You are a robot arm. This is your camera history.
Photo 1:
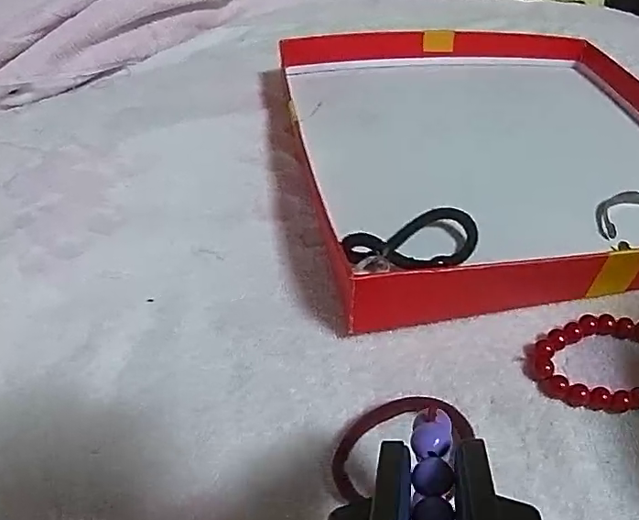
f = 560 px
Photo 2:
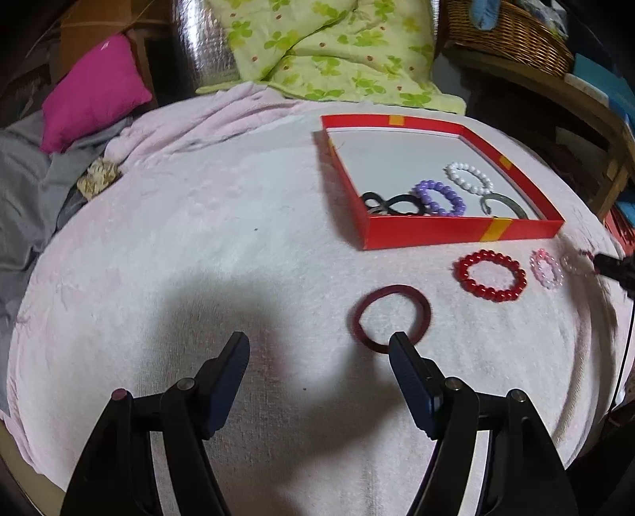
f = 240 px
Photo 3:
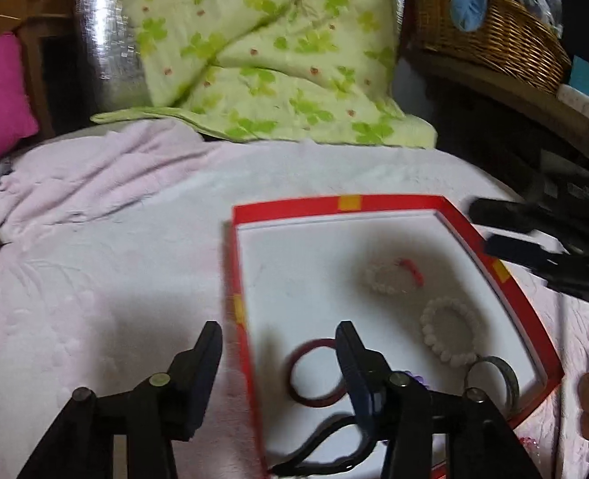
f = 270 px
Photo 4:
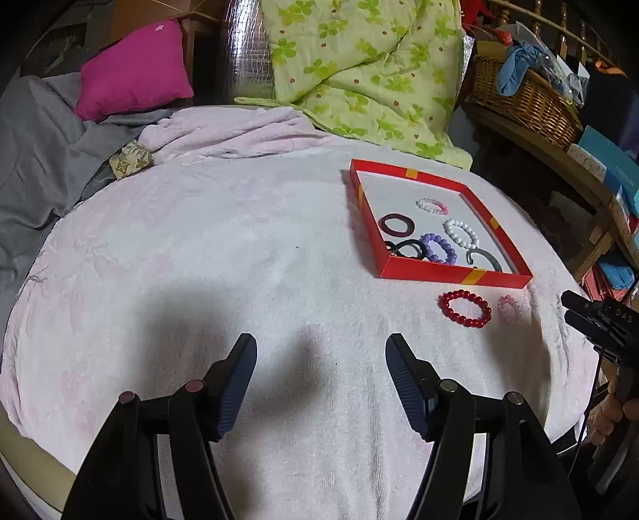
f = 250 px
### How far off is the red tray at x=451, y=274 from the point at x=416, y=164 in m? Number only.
0.432

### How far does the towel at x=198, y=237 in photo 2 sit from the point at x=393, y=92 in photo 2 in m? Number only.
0.699

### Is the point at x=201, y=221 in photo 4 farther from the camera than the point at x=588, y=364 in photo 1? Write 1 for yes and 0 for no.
1

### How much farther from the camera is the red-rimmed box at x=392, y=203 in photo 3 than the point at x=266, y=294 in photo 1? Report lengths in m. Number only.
0.053

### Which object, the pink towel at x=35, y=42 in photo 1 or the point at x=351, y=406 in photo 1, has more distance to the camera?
pink towel at x=35, y=42 in photo 1

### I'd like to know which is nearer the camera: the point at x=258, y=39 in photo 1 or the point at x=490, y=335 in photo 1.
point at x=490, y=335 in photo 1

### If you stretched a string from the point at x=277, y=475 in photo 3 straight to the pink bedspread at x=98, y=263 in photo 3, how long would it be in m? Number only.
0.265

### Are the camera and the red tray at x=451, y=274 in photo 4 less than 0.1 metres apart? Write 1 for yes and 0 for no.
0

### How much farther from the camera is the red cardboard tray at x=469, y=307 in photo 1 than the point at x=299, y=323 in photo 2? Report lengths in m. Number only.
0.076

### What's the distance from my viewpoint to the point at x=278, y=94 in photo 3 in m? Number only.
0.592

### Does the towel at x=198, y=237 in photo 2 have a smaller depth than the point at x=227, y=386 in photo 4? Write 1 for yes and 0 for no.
0

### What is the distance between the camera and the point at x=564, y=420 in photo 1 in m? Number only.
0.195

